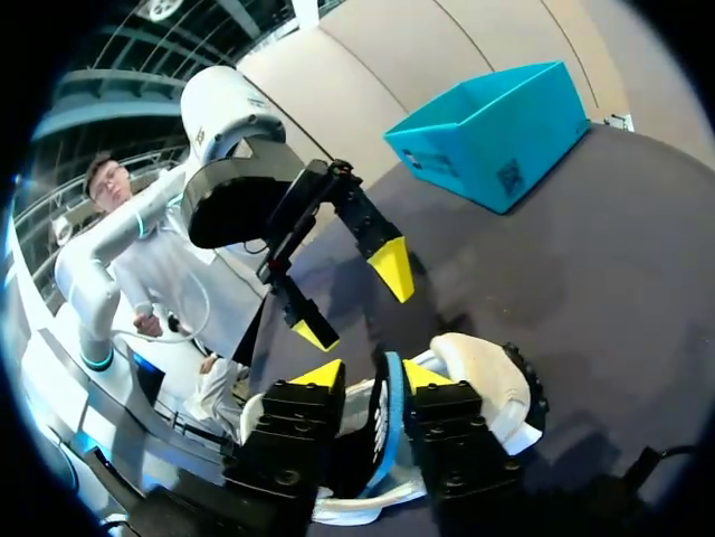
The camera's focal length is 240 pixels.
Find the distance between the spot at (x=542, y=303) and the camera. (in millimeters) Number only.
182

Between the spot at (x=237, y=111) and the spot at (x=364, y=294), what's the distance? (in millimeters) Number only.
328

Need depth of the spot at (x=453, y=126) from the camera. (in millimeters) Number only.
224

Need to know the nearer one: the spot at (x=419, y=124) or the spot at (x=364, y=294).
spot at (x=364, y=294)

